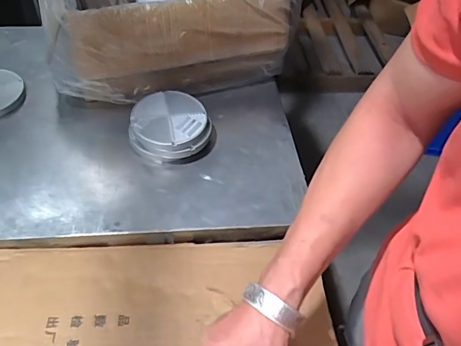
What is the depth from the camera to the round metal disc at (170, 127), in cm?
77.1
